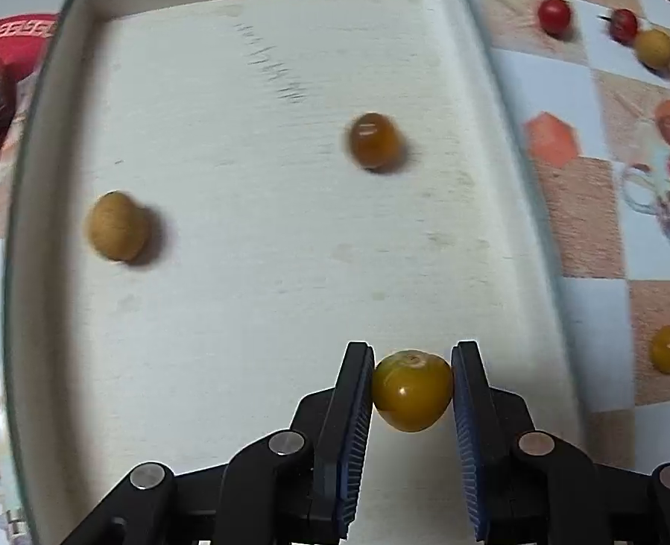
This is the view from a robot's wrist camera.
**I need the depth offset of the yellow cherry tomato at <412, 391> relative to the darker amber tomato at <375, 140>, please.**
-7.0 cm

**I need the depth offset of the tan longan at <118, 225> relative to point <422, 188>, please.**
-2.8 cm

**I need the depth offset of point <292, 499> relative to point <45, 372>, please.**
-9.6 cm

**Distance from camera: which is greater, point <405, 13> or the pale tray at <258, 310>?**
point <405, 13>

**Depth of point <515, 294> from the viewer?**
18.0 cm

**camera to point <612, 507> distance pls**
5.9 cm

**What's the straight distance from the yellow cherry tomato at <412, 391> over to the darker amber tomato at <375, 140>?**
10.7 cm

